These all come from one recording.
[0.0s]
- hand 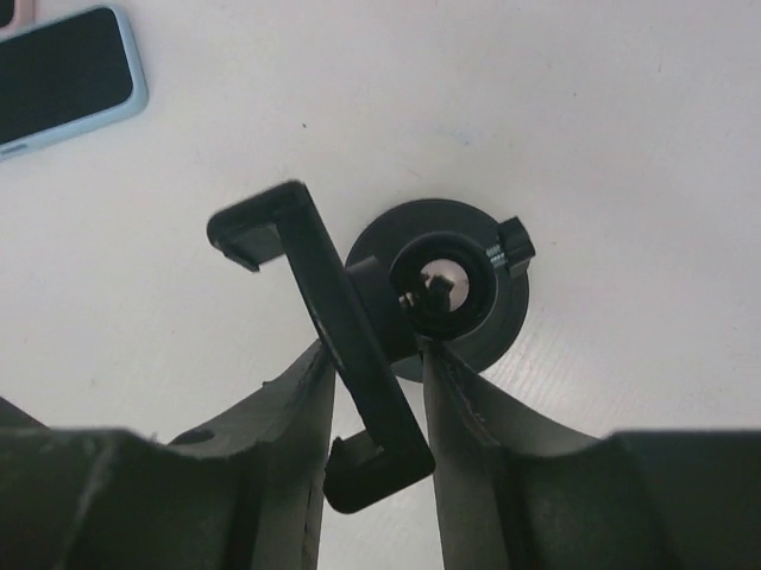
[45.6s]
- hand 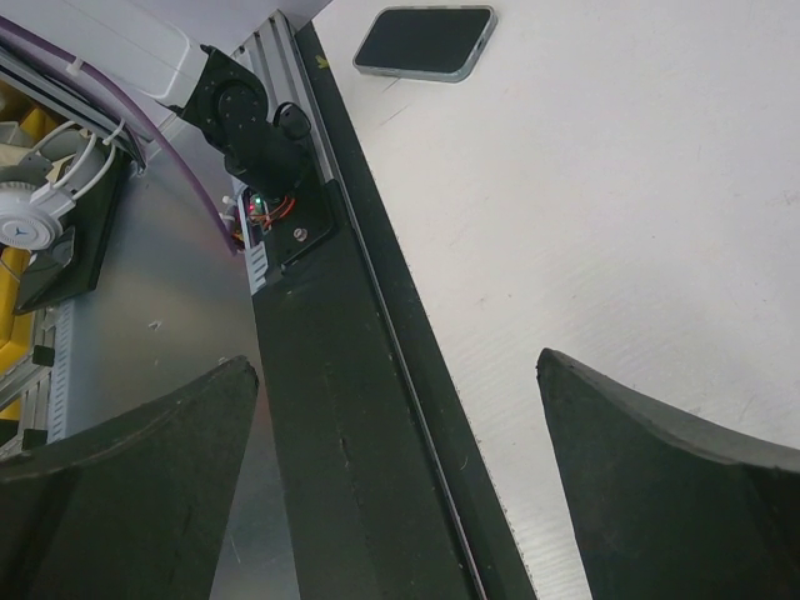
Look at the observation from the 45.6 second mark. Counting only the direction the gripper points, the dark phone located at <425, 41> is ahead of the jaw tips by 0.409 m.
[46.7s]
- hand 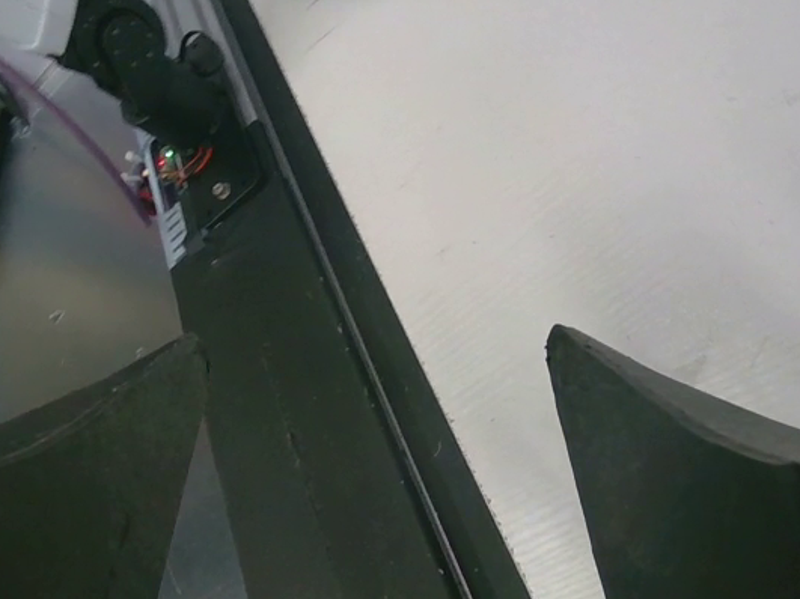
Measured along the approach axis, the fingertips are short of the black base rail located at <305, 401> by 0.092 m.
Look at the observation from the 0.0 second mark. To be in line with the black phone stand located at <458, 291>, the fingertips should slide 0.020 m right.
